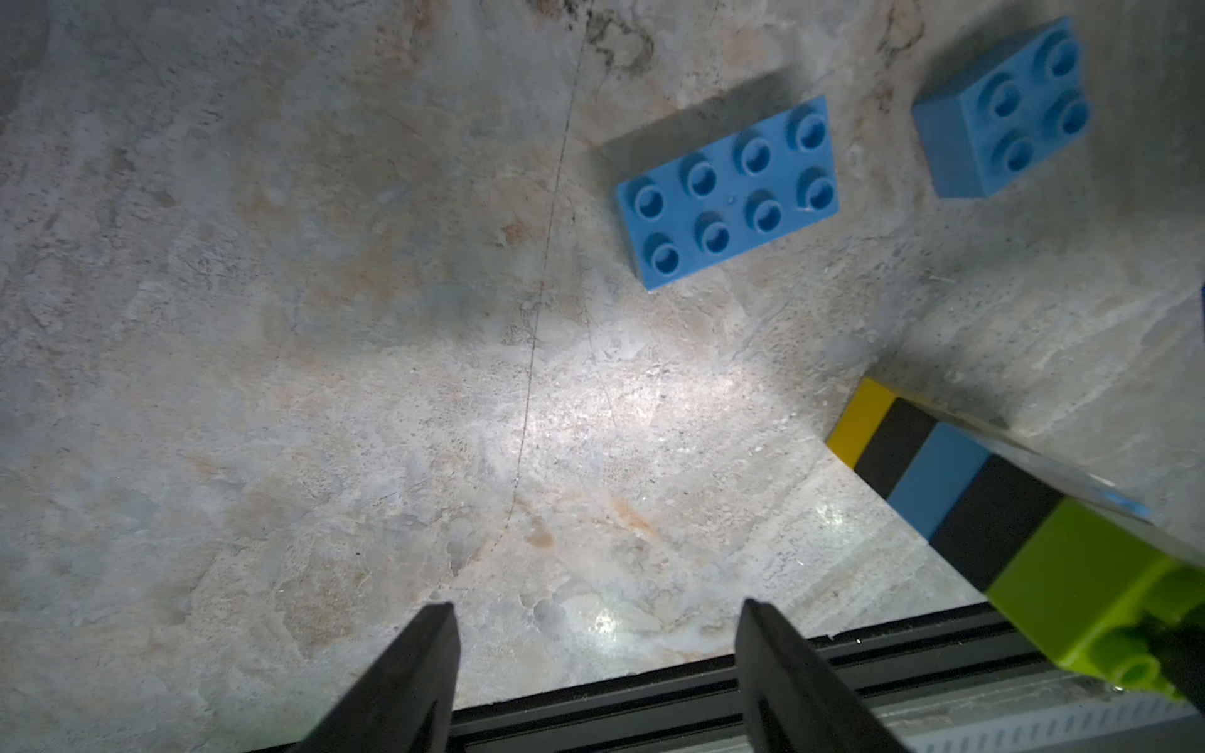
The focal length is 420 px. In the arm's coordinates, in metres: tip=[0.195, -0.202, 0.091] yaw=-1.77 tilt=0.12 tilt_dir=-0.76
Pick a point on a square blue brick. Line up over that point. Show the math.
Square blue brick: pixel (1010, 111)
Where the gripper would land: (582, 435)
Error right in the image ≈ 0.124 m
Error up in the image ≈ 0.107 m
Image right, in the arm's axes = (cos(yaw), sin(yaw)) = (cos(-1.77), sin(-1.77)) = (-0.198, -0.980)
Image up, in the arm's axes = (-sin(yaw), cos(yaw)) = (0.980, -0.198)
Move = error right · image right + error up · image up = 0.124 · (-0.198, -0.980) + 0.107 · (0.980, -0.198) = (0.080, -0.143) m
New position = tip + move = (0.195, -0.202) + (0.080, -0.143) = (0.275, -0.345) m
Length of the move = √(0.080² + (-0.143)²) = 0.164 m
Lined up before the move (within 0.02 m)? 0.164 ≥ 0.02, so no
